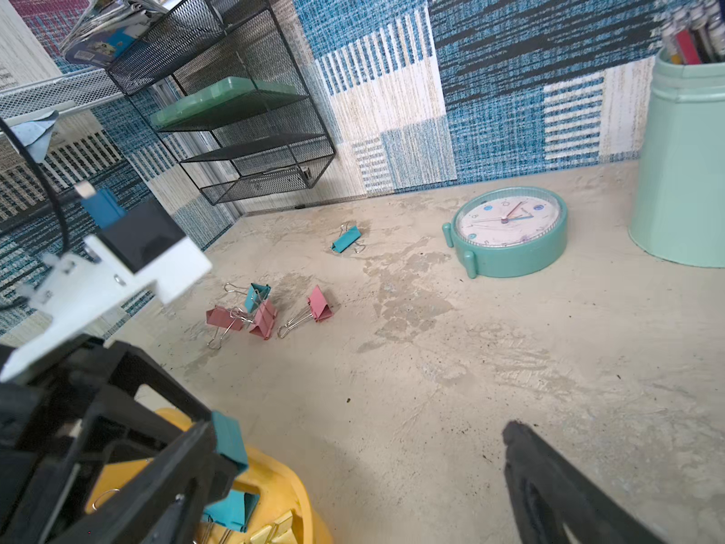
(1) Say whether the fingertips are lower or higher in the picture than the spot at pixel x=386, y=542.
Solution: higher
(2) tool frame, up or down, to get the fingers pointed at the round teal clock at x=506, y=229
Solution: down
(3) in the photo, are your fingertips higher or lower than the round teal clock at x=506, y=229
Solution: lower
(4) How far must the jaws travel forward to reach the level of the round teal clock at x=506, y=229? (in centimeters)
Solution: 27.6cm
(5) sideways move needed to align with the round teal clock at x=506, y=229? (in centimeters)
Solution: 17.0cm right
